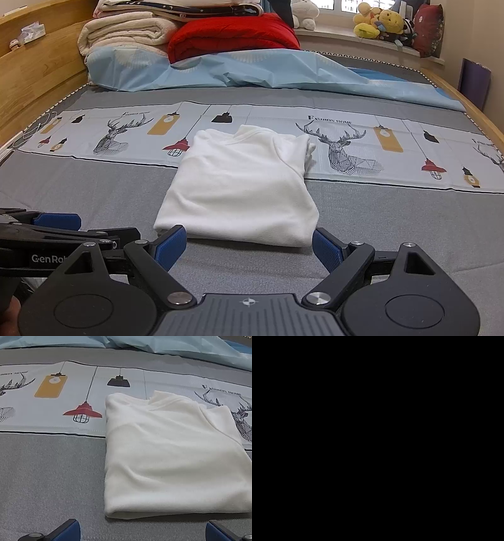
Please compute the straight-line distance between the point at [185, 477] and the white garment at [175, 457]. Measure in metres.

Around 0.035 m, point to point.

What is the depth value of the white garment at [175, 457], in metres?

About 0.347 m from the camera.

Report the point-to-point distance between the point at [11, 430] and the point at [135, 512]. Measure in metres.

It comes to 0.297 m.

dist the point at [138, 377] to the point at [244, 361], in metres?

I'd say 0.489 m.

